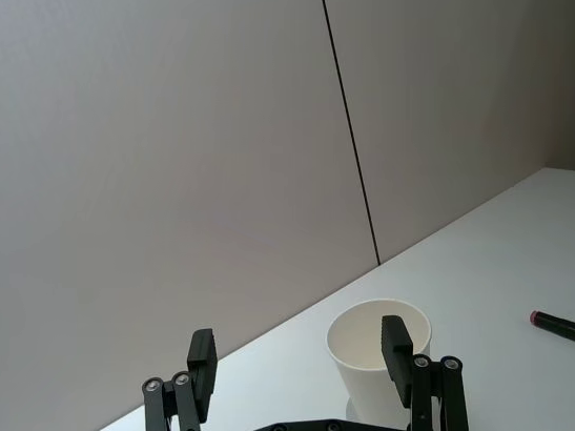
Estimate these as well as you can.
Question: How far away from the viewer does pixel (293, 385) sit? I need it in cm. No need to be exact.
Answer: 46 cm.

Question: Between pixel (324, 378) and pixel (506, 278), what's the distance? I need it in cm. No need to be exact.
Answer: 27 cm.

Question: I want to know how far pixel (324, 378) is from the camera. I need it in cm. No need to be exact.
Answer: 46 cm.

Question: When you look at this picture and think about how far things are from the camera, which would you say is nearer, pixel (131, 110) or pixel (506, 278)?
Answer: Pixel (131, 110).

Question: Between pixel (353, 45) and pixel (137, 98), which is at greater depth?
Answer: Pixel (353, 45).

